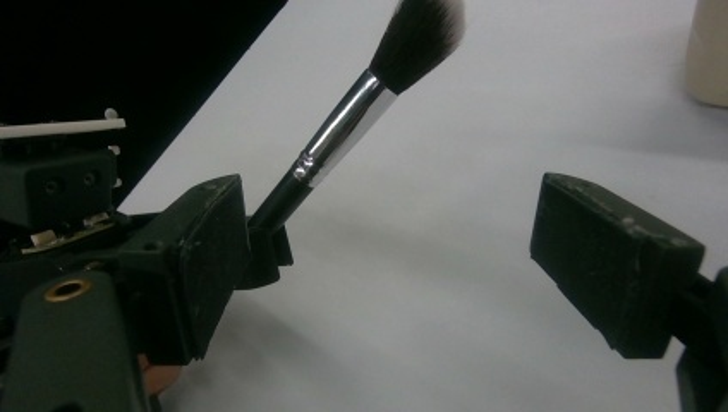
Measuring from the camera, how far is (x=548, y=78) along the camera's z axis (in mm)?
250

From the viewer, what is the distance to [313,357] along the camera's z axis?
0.223m

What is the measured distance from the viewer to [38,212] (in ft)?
0.533

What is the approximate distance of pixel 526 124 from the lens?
23.9 cm

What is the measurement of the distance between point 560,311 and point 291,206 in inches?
5.24

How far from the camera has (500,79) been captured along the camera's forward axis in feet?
0.886

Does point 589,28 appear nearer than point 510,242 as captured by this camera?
No

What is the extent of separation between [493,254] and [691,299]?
14.5 centimetres

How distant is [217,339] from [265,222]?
16.6cm

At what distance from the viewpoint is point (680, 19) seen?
0.735ft

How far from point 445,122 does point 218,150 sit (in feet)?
0.854

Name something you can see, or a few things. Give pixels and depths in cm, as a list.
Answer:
- brush [361, 107]: 12.7 cm

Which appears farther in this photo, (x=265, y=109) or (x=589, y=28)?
(x=265, y=109)

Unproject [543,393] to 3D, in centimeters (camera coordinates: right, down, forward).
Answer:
(7.8, 8.1, 16.0)

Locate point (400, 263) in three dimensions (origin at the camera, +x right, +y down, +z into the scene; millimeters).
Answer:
(23, 35, 228)

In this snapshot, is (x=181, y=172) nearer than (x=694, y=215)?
No

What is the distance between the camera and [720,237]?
159mm

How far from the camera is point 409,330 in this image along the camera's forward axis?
0.668 feet
